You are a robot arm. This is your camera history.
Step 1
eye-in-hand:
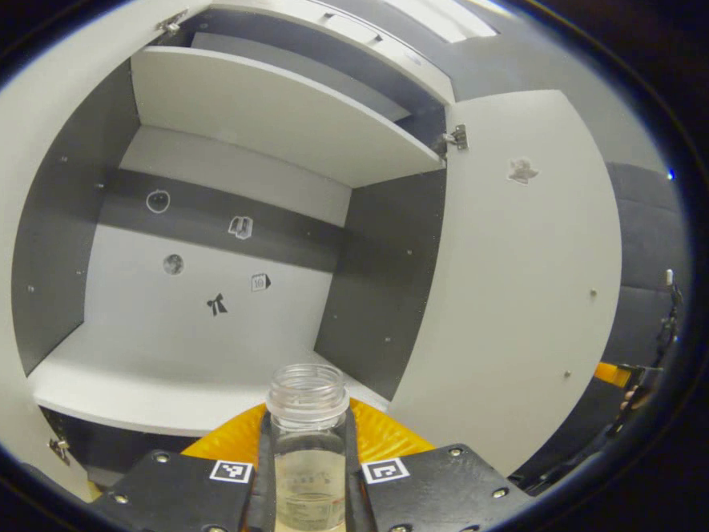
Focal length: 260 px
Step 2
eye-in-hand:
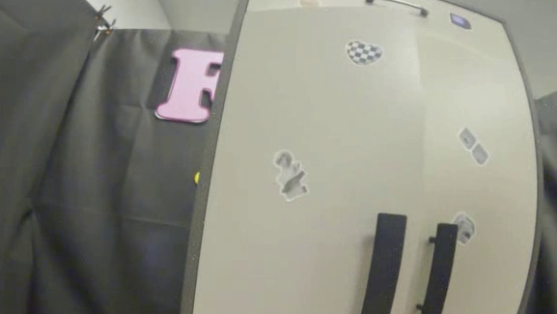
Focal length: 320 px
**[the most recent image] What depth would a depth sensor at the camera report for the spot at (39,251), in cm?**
It's 69.5 centimeters away.

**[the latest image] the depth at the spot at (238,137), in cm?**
It's about 41.7 centimeters away.

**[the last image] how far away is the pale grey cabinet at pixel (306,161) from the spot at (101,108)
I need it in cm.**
I get 84.7 centimeters.

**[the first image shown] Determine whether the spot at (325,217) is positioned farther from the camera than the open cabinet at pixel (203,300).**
yes

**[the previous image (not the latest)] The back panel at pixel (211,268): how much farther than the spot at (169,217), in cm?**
5.8 centimeters behind.

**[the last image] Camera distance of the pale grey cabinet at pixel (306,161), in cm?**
About 40.3 centimeters.

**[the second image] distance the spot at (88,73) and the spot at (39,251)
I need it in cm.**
Estimated: 72.5 centimeters.

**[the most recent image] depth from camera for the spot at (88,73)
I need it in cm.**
The camera is 94.1 centimeters from the spot at (88,73).

